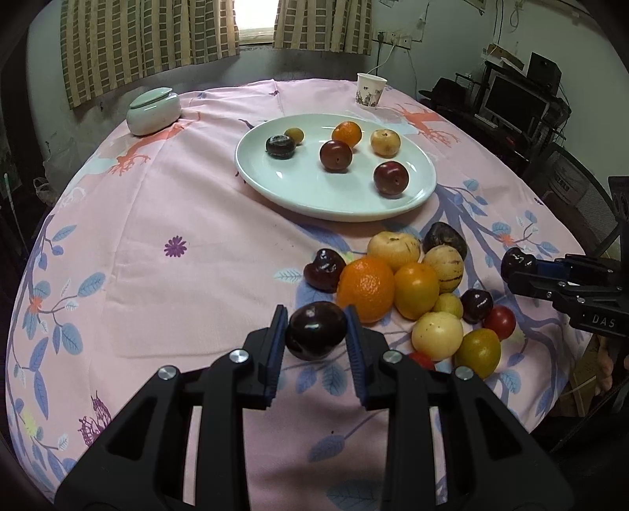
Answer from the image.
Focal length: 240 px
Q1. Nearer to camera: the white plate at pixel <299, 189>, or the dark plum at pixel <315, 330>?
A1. Going with the dark plum.

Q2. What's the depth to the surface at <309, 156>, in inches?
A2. Somewhere near 12.4 inches.

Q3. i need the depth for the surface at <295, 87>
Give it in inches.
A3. Roughly 22.6 inches.

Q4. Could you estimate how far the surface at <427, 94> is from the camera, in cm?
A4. Maybe 107.2 centimeters.

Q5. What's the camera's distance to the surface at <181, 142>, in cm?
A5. It's roughly 35.3 centimeters from the lens.

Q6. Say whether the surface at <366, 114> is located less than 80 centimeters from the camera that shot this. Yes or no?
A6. Yes.

